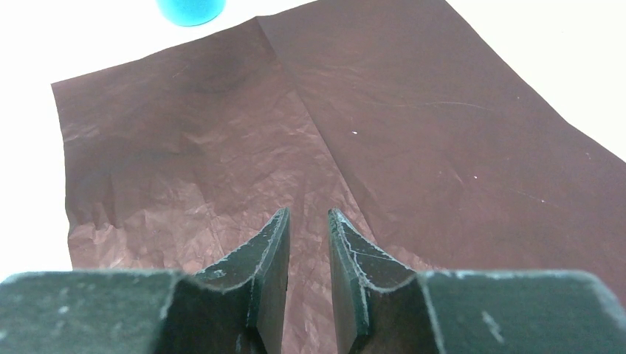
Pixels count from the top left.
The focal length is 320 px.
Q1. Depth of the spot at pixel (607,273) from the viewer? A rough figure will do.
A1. roughly 0.29 m

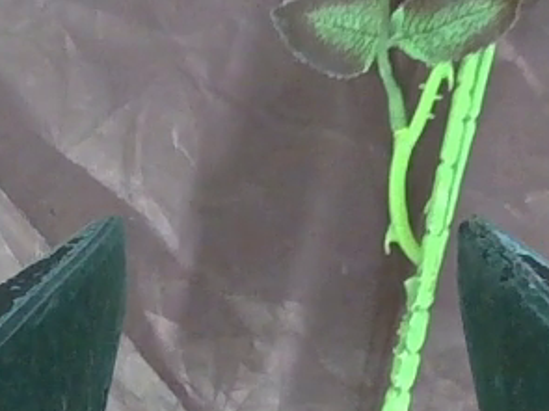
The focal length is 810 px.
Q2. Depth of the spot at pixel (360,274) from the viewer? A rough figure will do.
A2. roughly 0.19 m

